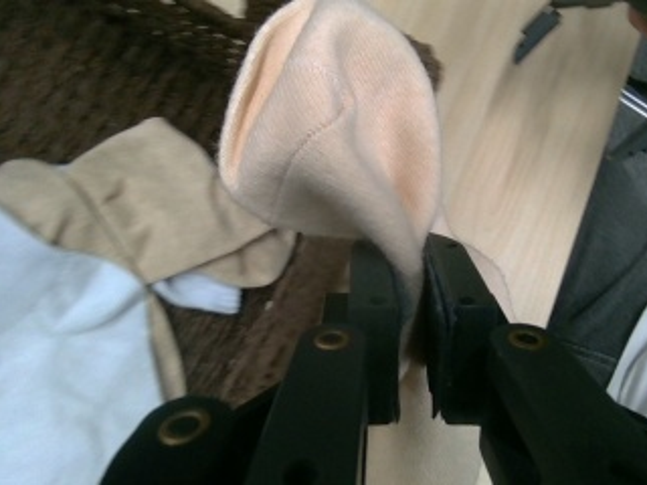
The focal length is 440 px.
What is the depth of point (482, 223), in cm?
32.2
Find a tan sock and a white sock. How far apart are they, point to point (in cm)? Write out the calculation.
Tan sock: pixel (136, 213), depth ≈ 24.0 cm
White sock: pixel (45, 352), depth ≈ 21.7 cm
Offset across the image ≈ 7.9 cm
Depth offset = 24.0 - 21.7 = 2.3 cm
Straight-line distance = sqrt(offset across the image^2 + depth offset^2) = sqrt(7.9^2 + 2.3^2) = 8.2 cm
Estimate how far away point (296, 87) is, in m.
0.072
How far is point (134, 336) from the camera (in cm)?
23.3
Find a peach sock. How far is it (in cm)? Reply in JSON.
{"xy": [338, 132], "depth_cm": 7.6}
